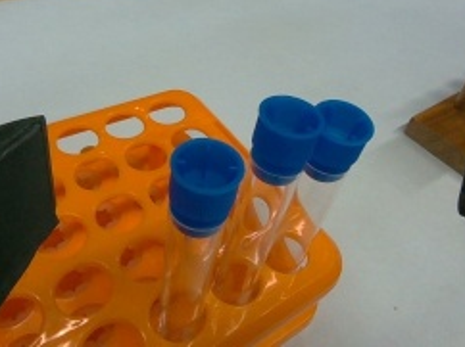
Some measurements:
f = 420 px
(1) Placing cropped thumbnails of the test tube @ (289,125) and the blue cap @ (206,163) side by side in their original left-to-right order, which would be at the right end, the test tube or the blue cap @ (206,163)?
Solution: the test tube
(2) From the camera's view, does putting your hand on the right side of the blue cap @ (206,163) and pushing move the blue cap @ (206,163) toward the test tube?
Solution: no
